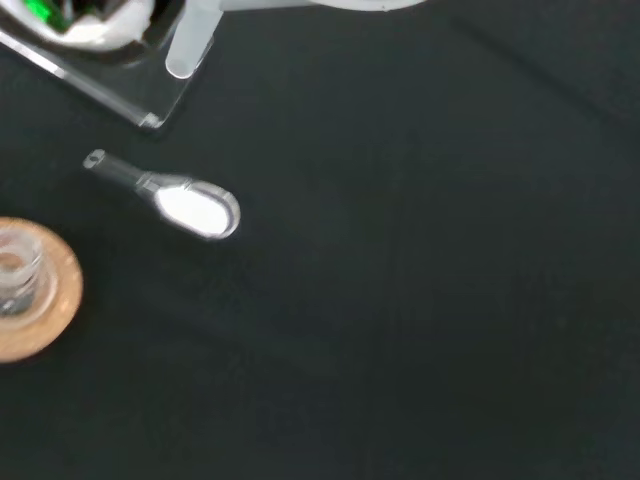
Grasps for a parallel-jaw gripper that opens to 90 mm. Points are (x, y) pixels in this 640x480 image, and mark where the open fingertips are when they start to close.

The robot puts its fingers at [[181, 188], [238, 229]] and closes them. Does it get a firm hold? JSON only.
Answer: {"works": false, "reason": "finger_hits_object"}

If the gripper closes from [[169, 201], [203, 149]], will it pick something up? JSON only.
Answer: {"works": false, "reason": "slips"}

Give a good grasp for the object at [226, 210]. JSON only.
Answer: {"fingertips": [[188, 229], [219, 174]]}

